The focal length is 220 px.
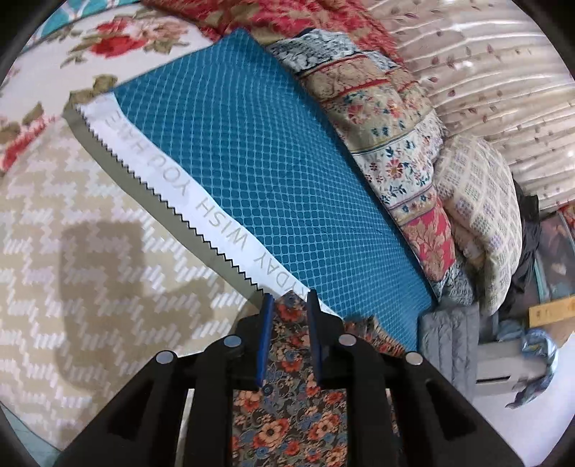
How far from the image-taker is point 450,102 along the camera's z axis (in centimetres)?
62.0

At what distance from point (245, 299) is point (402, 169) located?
1.274ft

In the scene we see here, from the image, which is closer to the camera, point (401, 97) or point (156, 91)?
point (156, 91)

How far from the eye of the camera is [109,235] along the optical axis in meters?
0.14

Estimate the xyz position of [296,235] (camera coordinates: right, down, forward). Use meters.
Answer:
(0.011, -0.011, 0.279)

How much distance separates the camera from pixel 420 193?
413 mm

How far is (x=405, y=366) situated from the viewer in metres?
0.06

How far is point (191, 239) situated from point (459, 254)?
2.432 feet

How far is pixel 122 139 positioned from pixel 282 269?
23.0cm

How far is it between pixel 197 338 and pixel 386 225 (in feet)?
1.40

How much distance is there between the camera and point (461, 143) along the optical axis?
0.58 meters

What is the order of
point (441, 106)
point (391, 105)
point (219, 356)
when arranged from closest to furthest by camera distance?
point (219, 356), point (391, 105), point (441, 106)

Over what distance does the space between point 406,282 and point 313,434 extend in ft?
1.29

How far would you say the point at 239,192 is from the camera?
239 millimetres

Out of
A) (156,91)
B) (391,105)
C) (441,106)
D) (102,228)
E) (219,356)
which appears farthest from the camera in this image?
(441,106)

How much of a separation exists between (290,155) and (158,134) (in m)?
0.18

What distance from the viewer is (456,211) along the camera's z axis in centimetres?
49.2

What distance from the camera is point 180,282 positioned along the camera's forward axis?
0.18 m

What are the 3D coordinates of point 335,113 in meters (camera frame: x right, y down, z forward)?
(0.091, -0.249, 0.362)

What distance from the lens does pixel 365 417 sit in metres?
0.04

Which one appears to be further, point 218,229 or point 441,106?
point 441,106

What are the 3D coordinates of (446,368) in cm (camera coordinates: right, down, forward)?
(39.7, 30.9, 38.6)

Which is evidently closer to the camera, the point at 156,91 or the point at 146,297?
the point at 146,297
